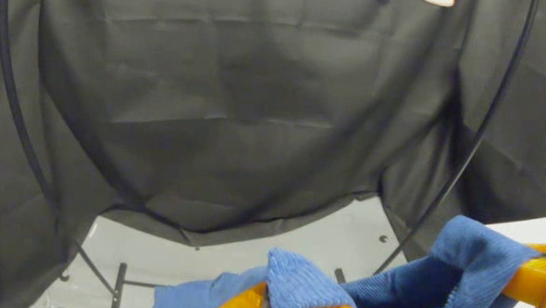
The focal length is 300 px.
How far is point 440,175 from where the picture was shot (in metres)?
1.418

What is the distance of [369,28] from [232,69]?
56.7 cm

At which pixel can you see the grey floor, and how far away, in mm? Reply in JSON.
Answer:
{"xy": [212, 255], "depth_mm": 1297}

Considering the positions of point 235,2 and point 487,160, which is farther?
point 487,160

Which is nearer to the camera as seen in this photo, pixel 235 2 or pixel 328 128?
pixel 235 2

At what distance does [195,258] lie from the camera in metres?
1.268

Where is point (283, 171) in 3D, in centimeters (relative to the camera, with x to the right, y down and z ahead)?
(5.0, 9.2, 138.6)

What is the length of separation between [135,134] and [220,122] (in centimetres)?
36.9

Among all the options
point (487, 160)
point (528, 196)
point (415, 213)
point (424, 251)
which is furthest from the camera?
point (415, 213)

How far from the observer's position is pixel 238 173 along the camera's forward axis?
1334 millimetres

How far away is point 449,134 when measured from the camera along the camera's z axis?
1330 millimetres

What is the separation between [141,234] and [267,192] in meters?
0.688

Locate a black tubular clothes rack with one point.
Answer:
(8, 70)

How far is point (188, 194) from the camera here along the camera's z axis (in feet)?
4.476

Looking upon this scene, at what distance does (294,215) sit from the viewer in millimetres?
1639

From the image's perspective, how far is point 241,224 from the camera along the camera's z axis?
61.58 inches

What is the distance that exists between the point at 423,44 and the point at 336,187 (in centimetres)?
93.3

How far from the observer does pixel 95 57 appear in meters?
0.913

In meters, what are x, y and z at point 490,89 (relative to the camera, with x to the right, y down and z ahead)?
(0.919, -0.290, 0.978)

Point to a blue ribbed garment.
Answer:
(431,284)
